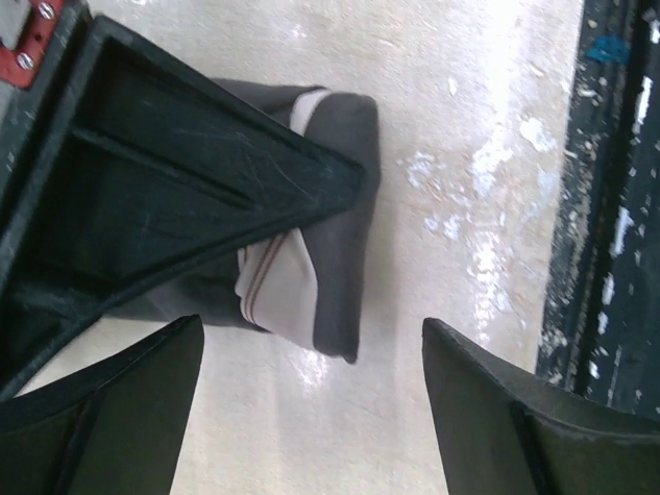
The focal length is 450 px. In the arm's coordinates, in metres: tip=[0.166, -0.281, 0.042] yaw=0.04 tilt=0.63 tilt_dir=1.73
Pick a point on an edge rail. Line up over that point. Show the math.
Edge rail: pixel (657, 208)
Spot straight below the gripper: (314, 315)
Error right in the image ~ 0.125 m
Error up in the image ~ 0.038 m
Image right, in the arm's axes = (cos(yaw), sin(yaw)) = (cos(0.04), sin(0.04)) = (0.999, 0.040)
Image up, in the arm's axes = (-sin(yaw), cos(yaw)) = (-0.040, 0.999)
Move = error right * image right + error up * image up = 0.125 * (0.999, 0.040) + 0.038 * (-0.040, 0.999) = (0.123, 0.043) m
Target = tip + move = (0.166, -0.281) + (0.123, 0.043) = (0.289, -0.238) m
Length of the move = sqrt(0.123**2 + 0.043**2) = 0.130 m
Lined up to begin with (within 0.02 m)? 0.130 >= 0.02, so no
